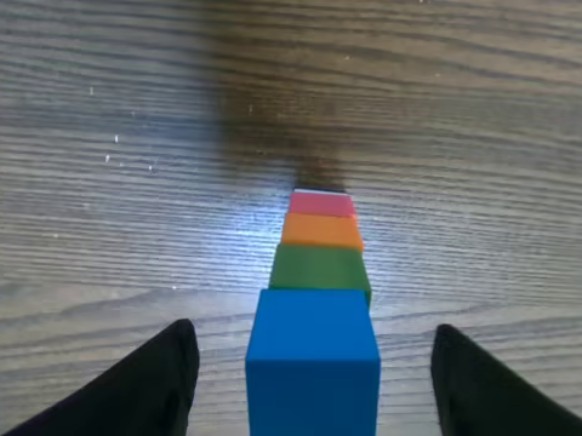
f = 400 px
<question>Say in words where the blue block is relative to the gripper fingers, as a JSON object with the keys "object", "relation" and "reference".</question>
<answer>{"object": "blue block", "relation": "between", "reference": "two dark gripper fingers"}</answer>
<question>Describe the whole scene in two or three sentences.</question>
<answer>Several coloured blocks, including blue, green, orange and pinkish-red ones, are lined up one after another in view over a wood-grain surface. Two dark gripper fingers reach in from the lower corners, on either side of the blue block. Light reflects off the surface, and a dark shadow falls across its upper part.</answer>
<question>For this image, determine the depth of the red cube at (323, 202). Report lengths in mm. Just the number.</question>
<answer>157</answer>
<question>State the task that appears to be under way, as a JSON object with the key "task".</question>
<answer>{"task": "handling or arranging coloured blocks with a gripper"}</answer>
<question>Tell me how far into the scene the blue cube at (313, 371) sits, measured from the camera. Report lengths in mm. Just the number.</question>
<answer>74</answer>
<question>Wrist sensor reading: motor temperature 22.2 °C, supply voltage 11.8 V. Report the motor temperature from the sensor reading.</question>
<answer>The motor temperature is 22.2 °C.</answer>
